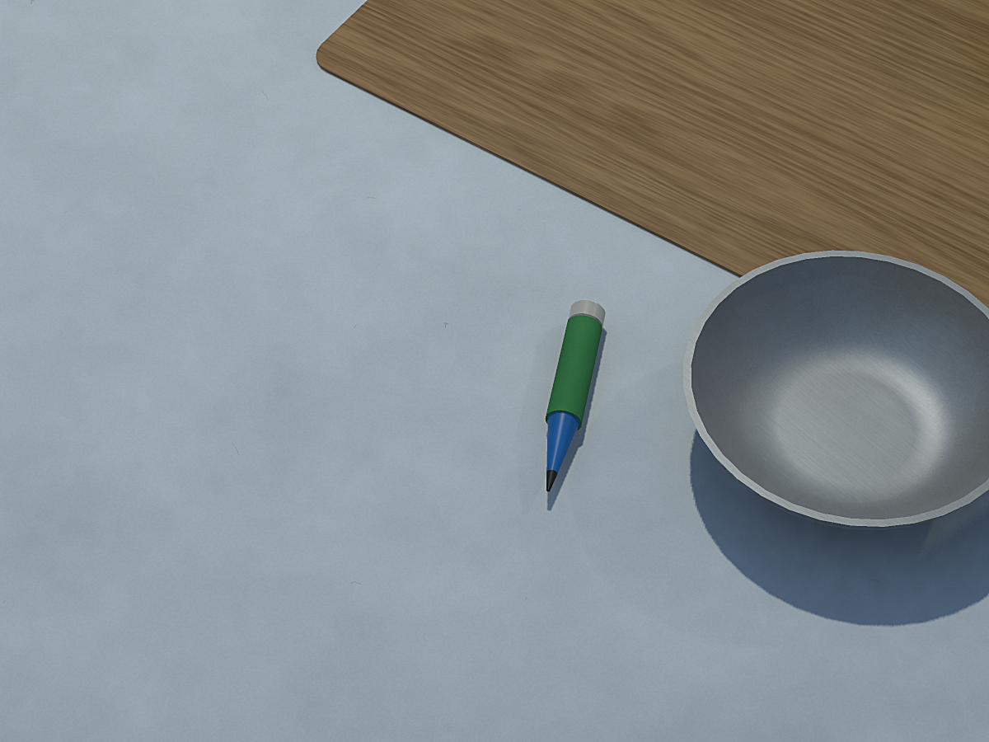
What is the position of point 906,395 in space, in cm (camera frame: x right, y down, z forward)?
(15.7, 0.9, 81.7)

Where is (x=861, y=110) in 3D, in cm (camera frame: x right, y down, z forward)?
(15.7, -11.2, 91.5)

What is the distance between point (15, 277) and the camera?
0.860 meters

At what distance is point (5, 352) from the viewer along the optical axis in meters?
0.837

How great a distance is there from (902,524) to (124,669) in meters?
0.277

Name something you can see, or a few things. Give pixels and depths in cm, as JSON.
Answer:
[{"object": "marker", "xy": [572, 382], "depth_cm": 81.0}]

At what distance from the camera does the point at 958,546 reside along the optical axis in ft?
2.564

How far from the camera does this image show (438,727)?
73.6 centimetres

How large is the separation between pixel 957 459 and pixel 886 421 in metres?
0.032

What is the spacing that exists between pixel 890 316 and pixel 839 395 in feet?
0.126

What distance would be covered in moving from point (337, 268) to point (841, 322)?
0.202 meters

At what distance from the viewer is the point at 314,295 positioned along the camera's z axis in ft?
2.804

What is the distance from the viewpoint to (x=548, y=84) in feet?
3.033

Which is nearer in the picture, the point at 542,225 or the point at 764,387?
the point at 764,387

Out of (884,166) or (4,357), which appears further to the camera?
(884,166)

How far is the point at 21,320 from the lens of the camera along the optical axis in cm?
84.7

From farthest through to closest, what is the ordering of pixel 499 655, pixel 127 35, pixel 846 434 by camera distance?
pixel 127 35 → pixel 846 434 → pixel 499 655

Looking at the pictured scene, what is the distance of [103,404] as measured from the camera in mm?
821
